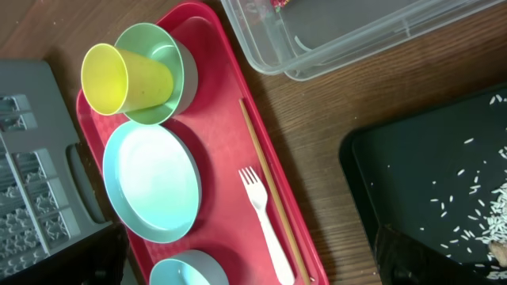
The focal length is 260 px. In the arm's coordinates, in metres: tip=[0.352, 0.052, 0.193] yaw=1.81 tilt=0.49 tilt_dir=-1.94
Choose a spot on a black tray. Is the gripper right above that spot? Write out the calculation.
Black tray: pixel (409, 153)
Going straight down, the gripper lands at: (326, 147)
Error right in the picture: about 0.077 m
Error up in the picture: about 0.001 m
Picture right, in the arm's axes = (cos(yaw), sin(yaw)) = (cos(1.81), sin(1.81)) = (-0.237, 0.972)
Picture up, in the arm's axes = (-sin(yaw), cos(yaw)) = (-0.972, -0.237)
Move = error right * picture right + error up * picture up = 0.077 * (-0.237, 0.972) + 0.001 * (-0.972, -0.237) = (-0.019, 0.075) m
Goal = tip + move = (0.352, 0.052) + (-0.019, 0.075) = (0.333, 0.127) m
Length of the move = sqrt((-0.019)^2 + 0.075^2) = 0.077 m
Lined up (within 0.02 m)? 0.077 >= 0.02, so no
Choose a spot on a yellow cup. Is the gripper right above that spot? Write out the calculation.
Yellow cup: pixel (127, 83)
Going straight down, the gripper lands at: (326, 147)
Error right in the picture: about -0.190 m
Error up in the picture: about 0.067 m
Picture right, in the arm's axes = (cos(yaw), sin(yaw)) = (cos(1.81), sin(1.81)) = (-0.237, 0.972)
Picture up, in the arm's axes = (-sin(yaw), cos(yaw)) = (-0.972, -0.237)
Move = error right * picture right + error up * picture up = -0.190 * (-0.237, 0.972) + 0.067 * (-0.972, -0.237) = (-0.020, -0.201) m
Goal = tip + move = (0.352, 0.052) + (-0.020, -0.201) = (0.332, -0.149) m
Length of the move = sqrt((-0.020)^2 + (-0.201)^2) = 0.202 m
Lined up (within 0.02 m)? 0.202 >= 0.02, so no
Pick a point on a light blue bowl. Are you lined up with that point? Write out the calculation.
Light blue bowl: pixel (152, 179)
Going straight down, the gripper lands at: (326, 147)
Error right in the picture: about -0.251 m
Error up in the picture: about -0.067 m
Picture right, in the arm's axes = (cos(yaw), sin(yaw)) = (cos(1.81), sin(1.81)) = (-0.237, 0.972)
Picture up, in the arm's axes = (-sin(yaw), cos(yaw)) = (-0.972, -0.237)
Move = error right * picture right + error up * picture up = -0.251 * (-0.237, 0.972) + (-0.067) * (-0.972, -0.237) = (0.125, -0.228) m
Goal = tip + move = (0.352, 0.052) + (0.125, -0.228) = (0.477, -0.176) m
Length of the move = sqrt(0.125^2 + (-0.228)^2) = 0.260 m
Lined up (within 0.02 m)? 0.260 >= 0.02, so no
